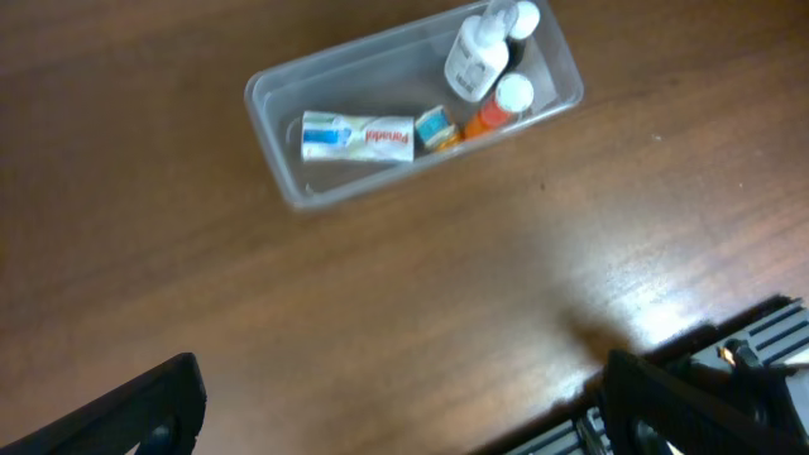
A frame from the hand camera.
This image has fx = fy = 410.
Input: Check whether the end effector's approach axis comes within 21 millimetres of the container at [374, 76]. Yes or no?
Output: No
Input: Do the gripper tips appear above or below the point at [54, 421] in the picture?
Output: Above
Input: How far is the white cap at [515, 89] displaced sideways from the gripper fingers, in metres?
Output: Right 0.098 metres
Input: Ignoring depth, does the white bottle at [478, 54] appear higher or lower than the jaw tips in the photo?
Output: Higher
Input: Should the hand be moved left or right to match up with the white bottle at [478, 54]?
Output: Right
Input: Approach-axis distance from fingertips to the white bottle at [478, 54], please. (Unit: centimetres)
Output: 37.5 centimetres
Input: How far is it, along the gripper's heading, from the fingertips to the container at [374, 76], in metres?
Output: 0.434 metres
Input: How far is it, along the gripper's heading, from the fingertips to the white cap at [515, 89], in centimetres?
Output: 31.4 centimetres
